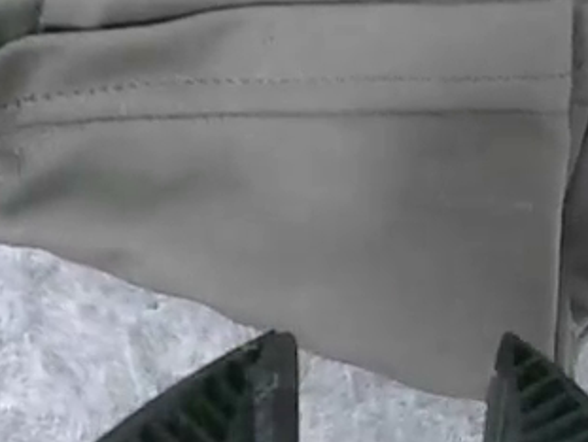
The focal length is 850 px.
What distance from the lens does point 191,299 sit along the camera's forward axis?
0.552ft

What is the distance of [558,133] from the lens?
6.12 inches

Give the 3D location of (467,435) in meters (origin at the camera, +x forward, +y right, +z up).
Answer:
(0.184, 0.038, -0.047)

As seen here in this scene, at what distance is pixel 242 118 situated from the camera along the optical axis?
0.511ft

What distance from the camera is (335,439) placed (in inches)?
7.26

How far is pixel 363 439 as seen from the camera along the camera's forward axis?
18.4 cm

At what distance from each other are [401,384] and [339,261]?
34mm

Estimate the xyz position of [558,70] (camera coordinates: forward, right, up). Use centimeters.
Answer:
(15.5, 4.9, 2.8)

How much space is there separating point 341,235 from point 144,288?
0.134ft

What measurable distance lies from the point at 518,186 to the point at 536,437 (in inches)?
2.44

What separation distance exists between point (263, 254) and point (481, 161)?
0.045 meters

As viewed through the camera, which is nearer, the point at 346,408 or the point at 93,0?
the point at 93,0

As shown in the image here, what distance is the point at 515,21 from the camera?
6.13 inches

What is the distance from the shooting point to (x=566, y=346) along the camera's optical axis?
167mm

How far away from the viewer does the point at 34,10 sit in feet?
0.507

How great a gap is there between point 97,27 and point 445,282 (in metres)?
0.079

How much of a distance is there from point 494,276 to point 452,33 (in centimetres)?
4.7

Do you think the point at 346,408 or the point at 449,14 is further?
the point at 346,408

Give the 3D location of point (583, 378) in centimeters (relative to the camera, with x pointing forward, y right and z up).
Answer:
(17.9, 6.2, -3.4)

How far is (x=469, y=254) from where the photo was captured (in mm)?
162
